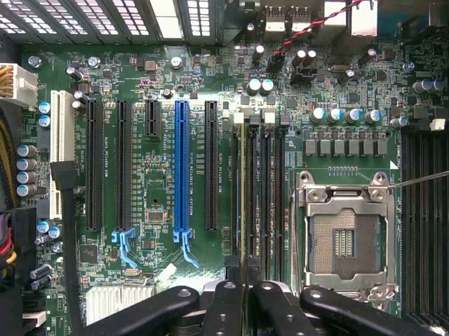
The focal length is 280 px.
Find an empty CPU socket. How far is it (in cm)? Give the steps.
Position in the image: (343, 237)
Edge pixels: (345, 185), (348, 291)
Span in pixels = √((348 − 345)² + (291 − 185)²) = 106 px
Physical span ≈ 7.6 cm
Depth = focal length × physical span ÷ span in pixels = 280 × 7.6 ÷ 106 = 20.1 cm
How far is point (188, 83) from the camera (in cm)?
19.9
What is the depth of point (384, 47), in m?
0.203
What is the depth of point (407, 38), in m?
0.200
